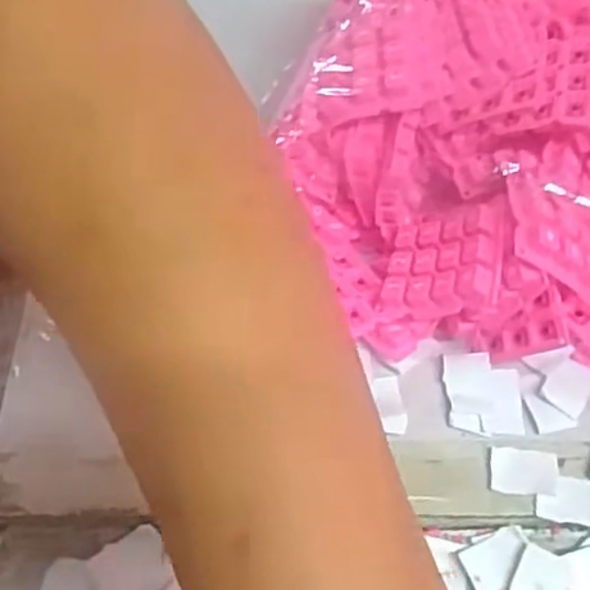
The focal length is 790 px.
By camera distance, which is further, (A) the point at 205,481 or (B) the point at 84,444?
(B) the point at 84,444

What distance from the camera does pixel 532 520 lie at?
326 millimetres

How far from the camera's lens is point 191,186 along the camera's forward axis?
0.610 feet

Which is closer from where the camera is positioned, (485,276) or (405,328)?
(485,276)

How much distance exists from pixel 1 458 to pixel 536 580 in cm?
22.1

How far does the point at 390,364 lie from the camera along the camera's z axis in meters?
0.356

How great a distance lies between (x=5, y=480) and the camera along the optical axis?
32.2 cm

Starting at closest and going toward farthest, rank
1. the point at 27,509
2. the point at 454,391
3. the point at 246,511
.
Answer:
the point at 246,511, the point at 27,509, the point at 454,391

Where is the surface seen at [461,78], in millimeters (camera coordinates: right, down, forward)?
(73, -95, 339)

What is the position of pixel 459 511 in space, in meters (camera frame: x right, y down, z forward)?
(0.069, 0.090, 0.325)

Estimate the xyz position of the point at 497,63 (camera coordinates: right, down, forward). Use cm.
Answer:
(8.7, -10.0, 33.2)

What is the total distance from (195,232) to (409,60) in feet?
0.590

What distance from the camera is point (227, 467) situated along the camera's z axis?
16.9 centimetres

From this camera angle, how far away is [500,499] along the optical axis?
327 mm

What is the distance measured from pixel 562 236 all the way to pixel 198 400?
0.665 feet

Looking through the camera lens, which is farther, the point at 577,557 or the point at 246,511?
the point at 577,557

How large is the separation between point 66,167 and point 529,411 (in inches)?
9.40

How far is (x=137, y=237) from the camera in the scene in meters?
0.181

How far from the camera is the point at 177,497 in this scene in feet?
0.560

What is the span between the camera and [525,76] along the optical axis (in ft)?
1.088

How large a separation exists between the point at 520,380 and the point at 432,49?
0.154 metres

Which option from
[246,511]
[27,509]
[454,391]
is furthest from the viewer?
[454,391]

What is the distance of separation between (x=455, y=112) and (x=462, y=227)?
5.4 centimetres
